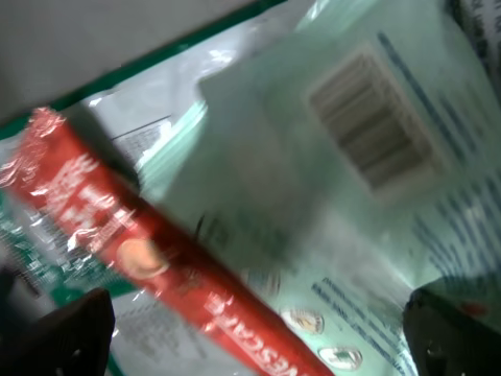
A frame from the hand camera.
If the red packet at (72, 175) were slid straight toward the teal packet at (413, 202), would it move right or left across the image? right
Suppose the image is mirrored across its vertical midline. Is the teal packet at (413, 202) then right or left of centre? left
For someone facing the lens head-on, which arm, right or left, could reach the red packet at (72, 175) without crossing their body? right
